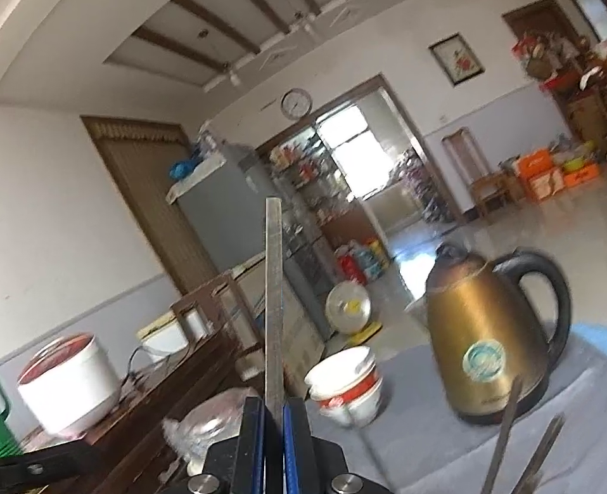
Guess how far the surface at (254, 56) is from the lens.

~377.0 cm

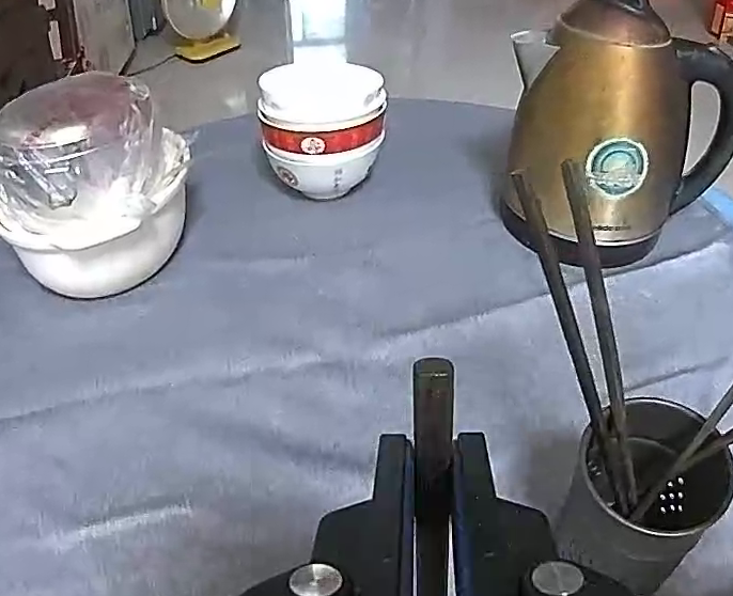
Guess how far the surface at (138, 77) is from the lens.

~236.0 cm

